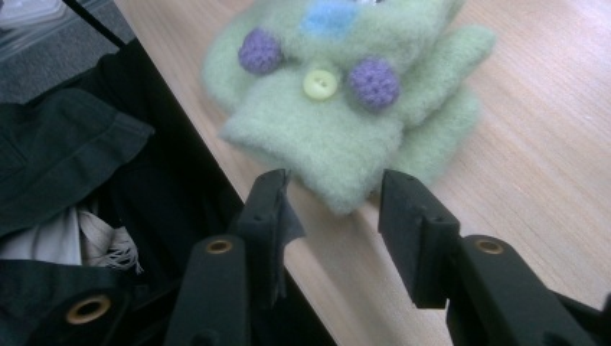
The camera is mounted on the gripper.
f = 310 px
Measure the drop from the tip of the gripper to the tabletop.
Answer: 2.0 cm
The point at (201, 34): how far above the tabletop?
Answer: 0.0 cm
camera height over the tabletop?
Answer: 12.8 cm
